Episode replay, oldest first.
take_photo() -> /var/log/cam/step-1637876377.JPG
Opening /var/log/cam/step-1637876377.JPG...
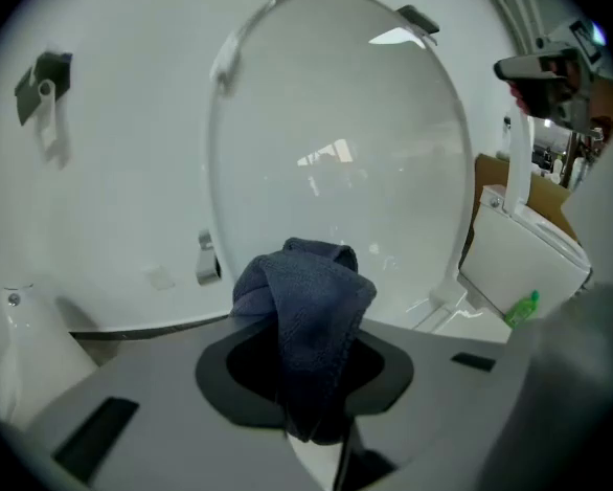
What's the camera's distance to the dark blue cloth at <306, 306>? Around 7.7 centimeters
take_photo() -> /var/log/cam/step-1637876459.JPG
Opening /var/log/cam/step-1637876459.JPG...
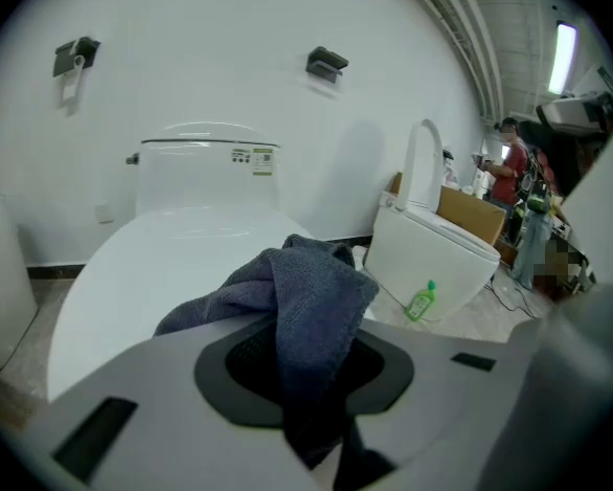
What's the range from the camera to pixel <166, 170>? Around 26.7 centimeters
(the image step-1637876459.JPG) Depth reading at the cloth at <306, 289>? Around 7.9 centimeters
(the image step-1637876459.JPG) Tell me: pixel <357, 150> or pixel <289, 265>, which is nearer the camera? Pixel <289, 265>
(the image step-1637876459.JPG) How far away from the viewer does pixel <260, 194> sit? Around 40.0 centimeters
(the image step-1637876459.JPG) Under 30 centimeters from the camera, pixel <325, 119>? No
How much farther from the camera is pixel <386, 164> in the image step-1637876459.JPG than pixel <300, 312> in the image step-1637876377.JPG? 90.0 centimeters
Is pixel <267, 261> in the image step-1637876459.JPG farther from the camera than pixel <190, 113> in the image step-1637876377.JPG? No
